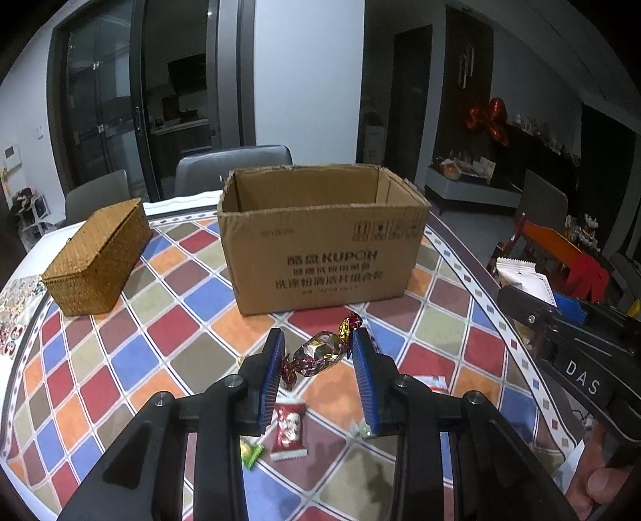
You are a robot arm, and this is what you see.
Which would the camera see as farther away: the point at (226, 235) or the point at (464, 222)? Reply in plain English.
The point at (464, 222) is further.
Range to the point at (198, 264)? Reply in plain English.
397 millimetres or so.
Quick sanity check: the point at (386, 152) more than 4200 millimetres out from the camera?
No
I'd like the distance from the camera to the point at (230, 245). Reply in plain English.
Approximately 237 millimetres.
